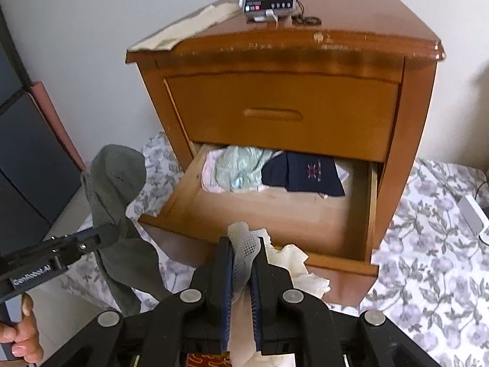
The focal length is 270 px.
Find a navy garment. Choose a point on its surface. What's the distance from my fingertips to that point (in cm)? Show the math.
Where the fingertips would meet: at (239, 246), depth ≈ 12.9 cm
Navy garment: at (306, 174), depth ≈ 50.2 cm
Forward = object depth - fingertip depth = 50.2 - 12.9 = 37.3 cm
Right of the fingertips ≈ 13.3 cm
Down from the fingertips ≈ -3.5 cm
Distance = sqrt(forward^2 + right^2 + down^2) = sqrt(37.3^2 + 13.3^2 + (-3.5)^2) = 39.8 cm
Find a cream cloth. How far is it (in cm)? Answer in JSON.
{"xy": [190, 27], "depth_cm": 38.8}
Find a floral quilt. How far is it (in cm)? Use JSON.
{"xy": [440, 259], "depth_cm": 48.5}
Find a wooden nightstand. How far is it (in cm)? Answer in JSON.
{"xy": [289, 68], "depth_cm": 34.6}
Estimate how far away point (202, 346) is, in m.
0.07
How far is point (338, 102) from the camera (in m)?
0.36
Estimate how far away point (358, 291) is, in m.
0.33
